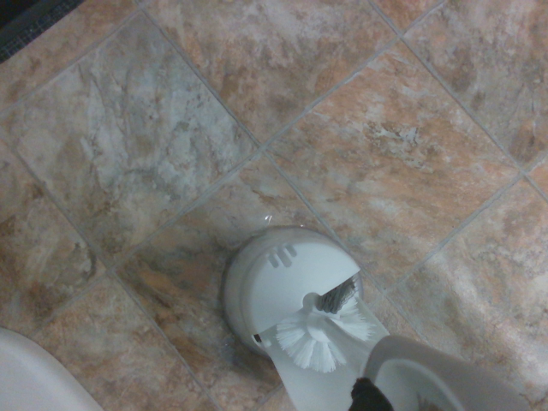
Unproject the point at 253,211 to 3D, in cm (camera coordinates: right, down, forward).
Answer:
(-2.3, 1.1, 54.4)

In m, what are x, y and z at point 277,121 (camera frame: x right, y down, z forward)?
(0.003, -0.086, 0.556)

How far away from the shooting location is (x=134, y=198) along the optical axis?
1.776 ft

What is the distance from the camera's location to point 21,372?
0.49 meters

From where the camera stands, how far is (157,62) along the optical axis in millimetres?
560

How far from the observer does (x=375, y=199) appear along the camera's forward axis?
1.796ft

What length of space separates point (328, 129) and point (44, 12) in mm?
326

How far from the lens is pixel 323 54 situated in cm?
56.9

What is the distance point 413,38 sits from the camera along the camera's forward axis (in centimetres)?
57.6

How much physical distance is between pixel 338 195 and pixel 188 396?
252 millimetres

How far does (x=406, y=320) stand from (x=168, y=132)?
0.32m

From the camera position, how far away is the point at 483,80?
572mm

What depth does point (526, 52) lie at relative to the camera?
0.58m

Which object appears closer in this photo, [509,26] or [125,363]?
[125,363]

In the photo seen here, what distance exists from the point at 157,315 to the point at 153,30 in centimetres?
30.2

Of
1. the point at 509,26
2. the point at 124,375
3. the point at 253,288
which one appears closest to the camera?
the point at 253,288

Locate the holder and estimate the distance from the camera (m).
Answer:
(274,287), 0.357 m

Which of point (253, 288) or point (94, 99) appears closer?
point (253, 288)
